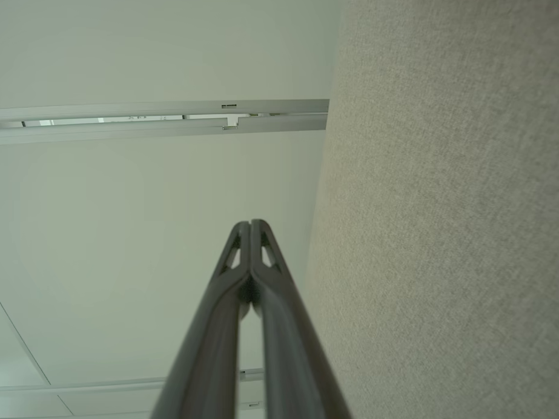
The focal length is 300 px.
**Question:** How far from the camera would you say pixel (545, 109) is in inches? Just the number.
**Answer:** 4.9

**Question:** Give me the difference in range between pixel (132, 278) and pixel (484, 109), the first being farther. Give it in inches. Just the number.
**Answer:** 26.3

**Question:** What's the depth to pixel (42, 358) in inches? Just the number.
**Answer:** 36.0

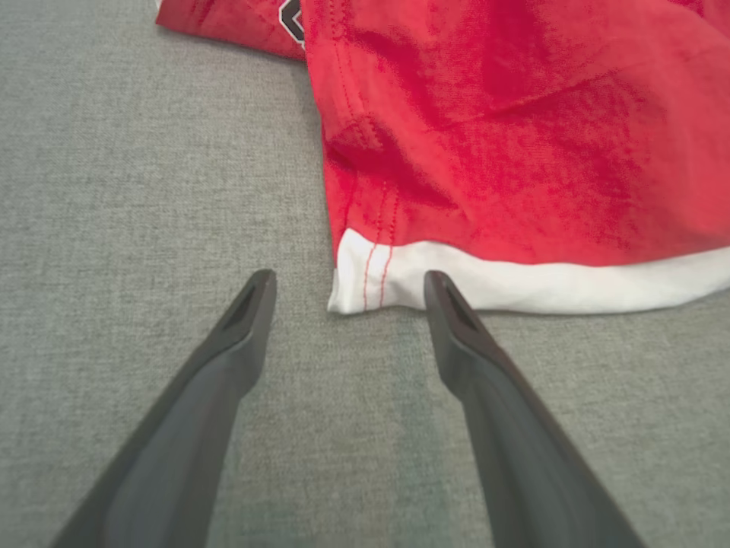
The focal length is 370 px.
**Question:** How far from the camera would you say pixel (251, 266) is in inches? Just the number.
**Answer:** 4.6

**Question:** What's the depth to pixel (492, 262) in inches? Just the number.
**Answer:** 5.0

